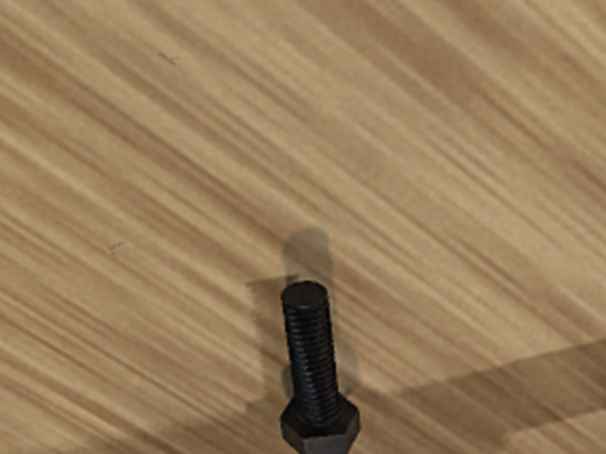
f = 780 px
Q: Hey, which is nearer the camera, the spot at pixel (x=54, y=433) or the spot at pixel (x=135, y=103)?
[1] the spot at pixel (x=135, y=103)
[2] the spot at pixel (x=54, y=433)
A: [1] the spot at pixel (x=135, y=103)
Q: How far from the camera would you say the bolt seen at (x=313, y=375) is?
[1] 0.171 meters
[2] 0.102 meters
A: [2] 0.102 meters
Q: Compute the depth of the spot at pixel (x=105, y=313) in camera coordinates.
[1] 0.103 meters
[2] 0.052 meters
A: [1] 0.103 meters
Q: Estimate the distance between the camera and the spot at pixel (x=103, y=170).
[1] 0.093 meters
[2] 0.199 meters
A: [1] 0.093 meters
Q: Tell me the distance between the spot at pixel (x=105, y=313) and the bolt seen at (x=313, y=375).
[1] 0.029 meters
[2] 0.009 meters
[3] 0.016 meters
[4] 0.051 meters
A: [1] 0.029 meters
